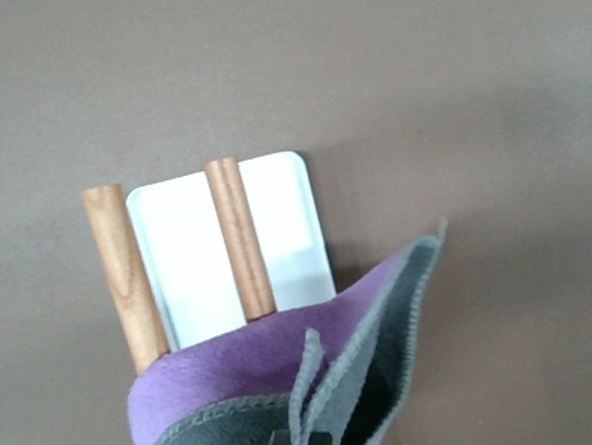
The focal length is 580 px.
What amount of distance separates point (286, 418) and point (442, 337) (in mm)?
179

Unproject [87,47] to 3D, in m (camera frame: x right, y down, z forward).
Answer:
(-0.116, -0.098, 0.344)

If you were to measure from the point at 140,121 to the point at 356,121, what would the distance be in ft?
0.41

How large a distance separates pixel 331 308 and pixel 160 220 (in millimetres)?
143

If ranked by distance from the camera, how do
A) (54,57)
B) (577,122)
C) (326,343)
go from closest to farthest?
1. (326,343)
2. (577,122)
3. (54,57)

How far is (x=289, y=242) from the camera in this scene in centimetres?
33.2

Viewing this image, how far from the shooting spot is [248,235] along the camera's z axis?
24.1cm

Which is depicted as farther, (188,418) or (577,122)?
(577,122)

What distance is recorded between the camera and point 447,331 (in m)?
0.34

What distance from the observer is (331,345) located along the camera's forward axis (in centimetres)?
21.6

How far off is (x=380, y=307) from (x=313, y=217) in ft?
0.38

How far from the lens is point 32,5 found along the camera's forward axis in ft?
1.13

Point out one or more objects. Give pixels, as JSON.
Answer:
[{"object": "towel", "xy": [287, 390]}]

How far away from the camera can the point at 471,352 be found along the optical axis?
34.2cm

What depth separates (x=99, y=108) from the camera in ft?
1.14

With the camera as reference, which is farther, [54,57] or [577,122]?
[54,57]

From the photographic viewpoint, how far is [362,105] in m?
0.33

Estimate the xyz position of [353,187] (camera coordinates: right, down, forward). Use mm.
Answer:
(34, -20, 338)
